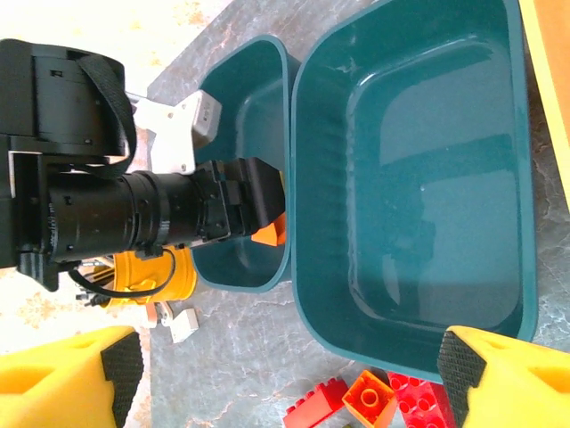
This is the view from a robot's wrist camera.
Please give distance of the point at (449, 42) from the point at (396, 333). (Unit: centimeters) Answer in JSON. -> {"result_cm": 22.4}
The point at (457, 252) — depth in centimeters? Answer in JSON. -> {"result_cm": 25.1}
Give the 3D distance separating the point at (552, 231) and the point at (335, 375). (Unit: centimeters) Answer in JSON. -> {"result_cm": 21.6}
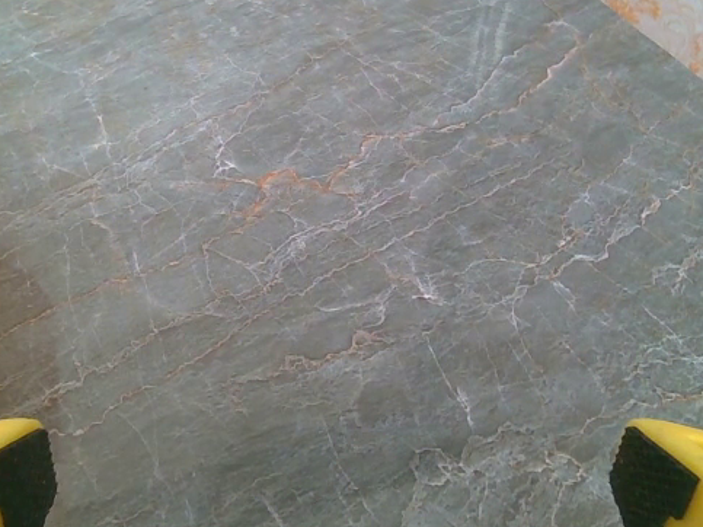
Please give distance of the point at (344, 470) from the point at (419, 502). (Unit: centimeters) Answer in JSON. -> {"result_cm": 2.2}
The point at (64, 223) — depth in centimeters? Answer in JSON. -> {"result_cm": 22.0}
Give the 3D distance separating the point at (64, 223) and the point at (274, 54). (Unit: centimeters) Answer in JSON. -> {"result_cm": 13.6}
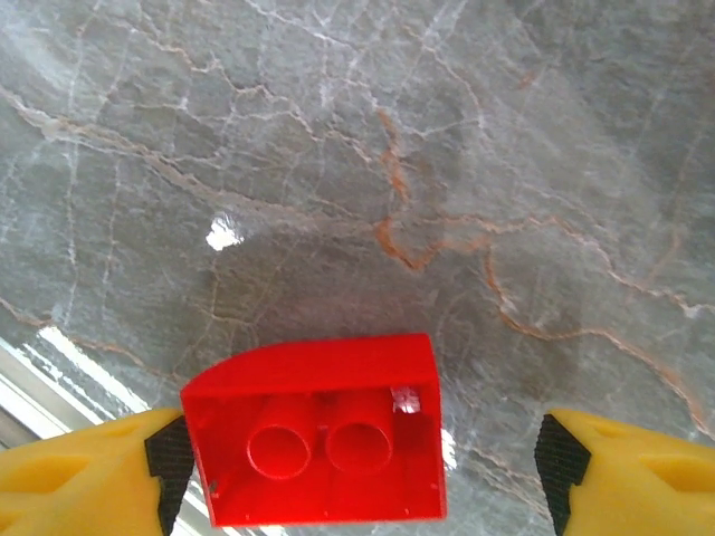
Please give distance of the point at (585, 59) from the point at (28, 489). (Unit: centimeters) Answer in JSON. -> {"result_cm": 12.2}
The point at (585, 59) — depth in centimeters? Answer in JSON. -> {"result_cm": 8.3}
Give the 3D distance separating the point at (226, 437) and the point at (650, 107). (Unit: centimeters) Answer in JSON. -> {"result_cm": 10.7}
